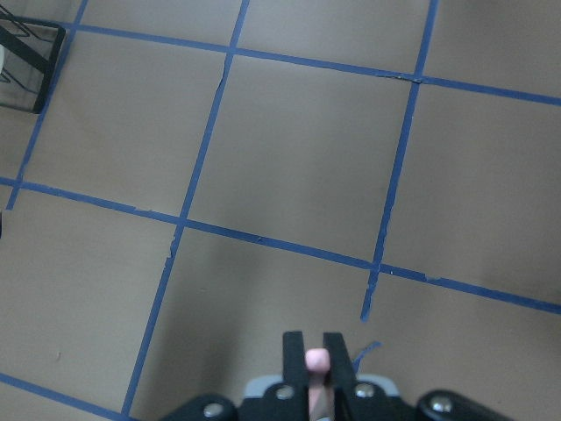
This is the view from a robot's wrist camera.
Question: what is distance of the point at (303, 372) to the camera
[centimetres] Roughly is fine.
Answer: 13 cm.

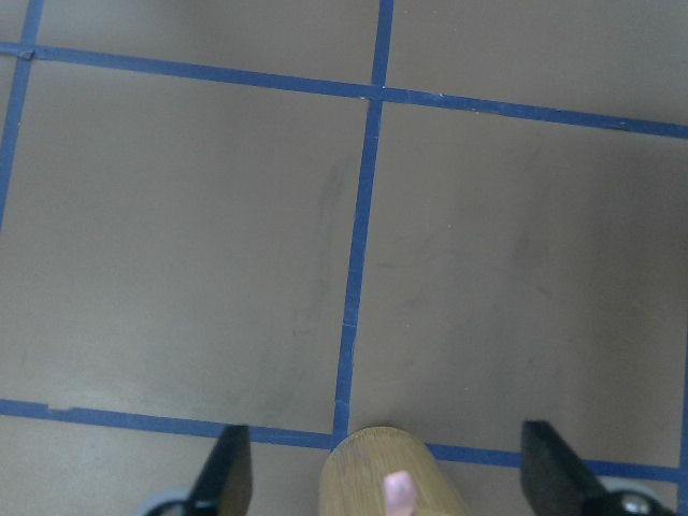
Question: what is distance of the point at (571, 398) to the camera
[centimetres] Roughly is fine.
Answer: 33 cm.

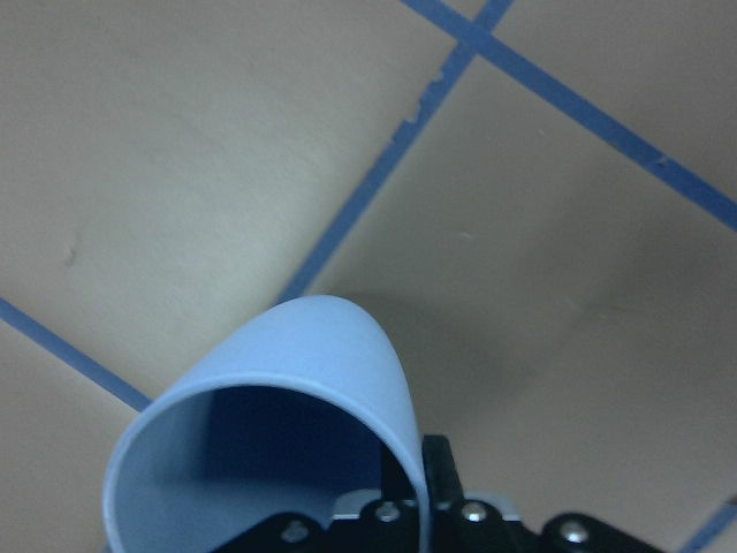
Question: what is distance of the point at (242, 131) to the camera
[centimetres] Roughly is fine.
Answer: 25 cm.

